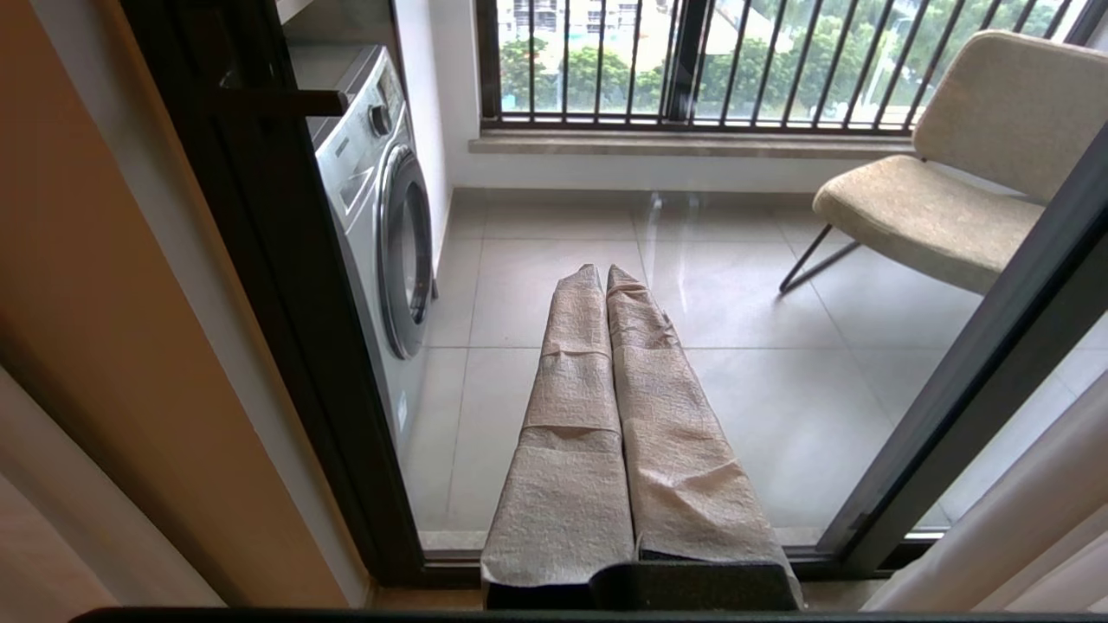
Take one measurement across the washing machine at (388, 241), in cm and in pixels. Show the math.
Real size ≈ 83.7 cm
Edges: (340, 46), (423, 381)
Size in the image = sqrt((423 - 340)^2 + (381 - 46)^2) = 345 px
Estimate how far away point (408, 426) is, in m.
1.422
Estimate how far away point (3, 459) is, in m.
0.565
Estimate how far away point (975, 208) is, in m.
1.675
